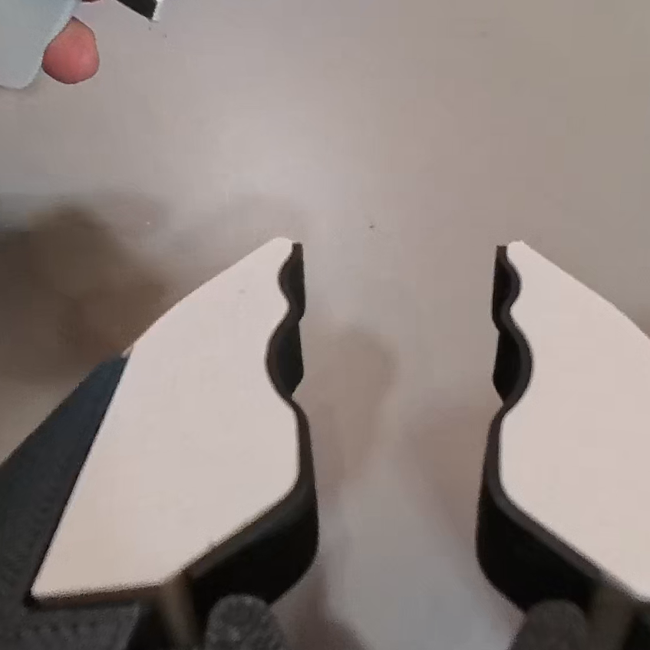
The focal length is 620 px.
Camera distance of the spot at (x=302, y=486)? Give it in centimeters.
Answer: Roughly 7.7 centimeters from the viewpoint.
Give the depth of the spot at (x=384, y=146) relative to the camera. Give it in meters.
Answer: The camera is 0.247 meters from the spot at (x=384, y=146).
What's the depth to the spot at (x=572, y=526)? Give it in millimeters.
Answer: It's about 69 millimeters away.
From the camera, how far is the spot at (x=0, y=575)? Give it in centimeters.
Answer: 7.1 centimeters.
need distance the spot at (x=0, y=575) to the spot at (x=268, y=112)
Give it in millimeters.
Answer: 220 millimeters
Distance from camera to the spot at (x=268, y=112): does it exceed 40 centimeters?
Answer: no
